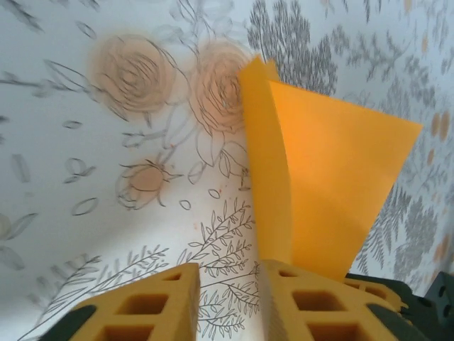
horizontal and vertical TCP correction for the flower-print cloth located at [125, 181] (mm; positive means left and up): 38, 24
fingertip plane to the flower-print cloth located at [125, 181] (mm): 20
